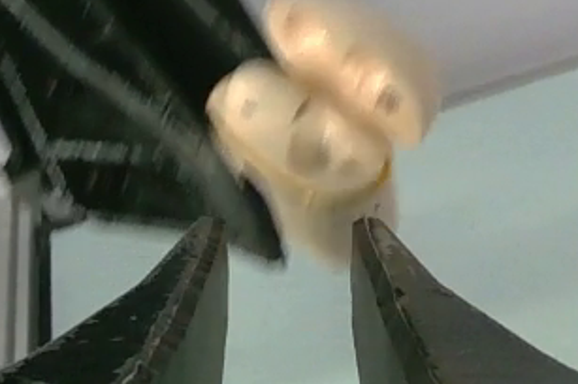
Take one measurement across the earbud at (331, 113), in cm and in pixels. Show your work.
Actual span ≈ 4.6 cm
Opposite edges: (271, 209), (388, 23)
Span in pixels = √((388 - 271)² + (209 - 23)²) = 220 px
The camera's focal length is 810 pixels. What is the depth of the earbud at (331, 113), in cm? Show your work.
Depth = focal length · actual span / span in pixels = 810 · 4.6 / 220 = 16.9 cm
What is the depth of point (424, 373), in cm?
7.7
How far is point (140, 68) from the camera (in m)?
0.194
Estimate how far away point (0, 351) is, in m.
0.682
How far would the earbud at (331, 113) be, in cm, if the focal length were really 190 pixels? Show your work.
Depth = focal length · actual span / span in pixels = 190 · 4.6 / 220 = 4.0 cm
